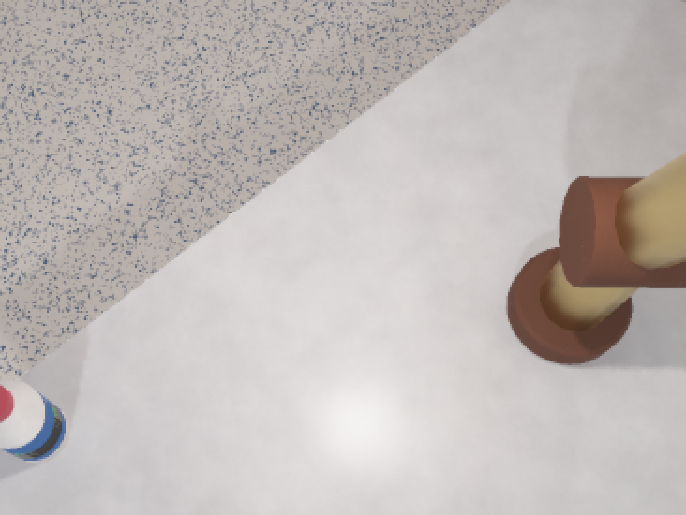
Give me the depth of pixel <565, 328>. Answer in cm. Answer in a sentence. It's 75.2cm away.
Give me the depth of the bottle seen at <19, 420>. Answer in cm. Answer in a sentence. It's 62.3cm away.
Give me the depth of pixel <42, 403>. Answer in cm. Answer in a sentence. It's 65.0cm away.
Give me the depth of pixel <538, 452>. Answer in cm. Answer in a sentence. It's 74.4cm away.
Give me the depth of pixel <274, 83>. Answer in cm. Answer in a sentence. It's 160.4cm away.
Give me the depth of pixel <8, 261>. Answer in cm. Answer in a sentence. It's 143.1cm away.
